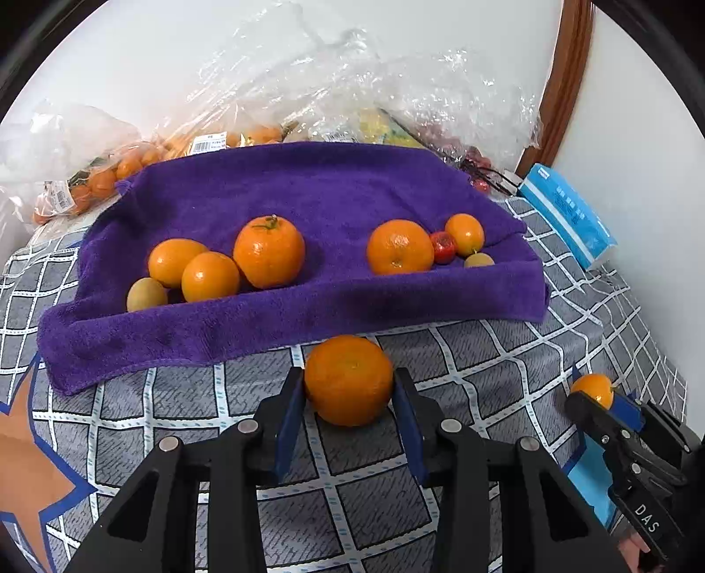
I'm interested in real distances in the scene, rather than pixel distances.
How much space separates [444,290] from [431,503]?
11.6 cm

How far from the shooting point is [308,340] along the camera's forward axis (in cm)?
14.1

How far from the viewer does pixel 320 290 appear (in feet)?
0.41

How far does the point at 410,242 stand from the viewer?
15.4 cm

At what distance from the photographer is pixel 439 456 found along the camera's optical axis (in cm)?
6.8

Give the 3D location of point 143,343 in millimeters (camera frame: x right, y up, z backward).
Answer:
(-103, -19, -107)

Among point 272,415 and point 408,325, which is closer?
point 272,415

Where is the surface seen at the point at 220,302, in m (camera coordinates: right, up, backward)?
(-0.058, 0.002, -0.113)

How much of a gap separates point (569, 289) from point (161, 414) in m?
0.36

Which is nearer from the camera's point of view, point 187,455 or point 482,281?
point 187,455

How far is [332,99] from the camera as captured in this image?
0.27 m

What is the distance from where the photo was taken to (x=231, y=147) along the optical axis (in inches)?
9.83

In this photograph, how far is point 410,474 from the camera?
0.11 meters

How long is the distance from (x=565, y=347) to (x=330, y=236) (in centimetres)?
19.9

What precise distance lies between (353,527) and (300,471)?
3.6 cm

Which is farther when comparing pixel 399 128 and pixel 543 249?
pixel 399 128

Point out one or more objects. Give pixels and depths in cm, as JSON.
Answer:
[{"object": "loose orange", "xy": [348, 380], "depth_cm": 10.5}, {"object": "purple towel", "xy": [308, 194], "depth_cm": 23.9}, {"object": "small red fruit", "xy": [442, 247], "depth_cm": 18.7}]

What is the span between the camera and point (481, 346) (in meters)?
0.16
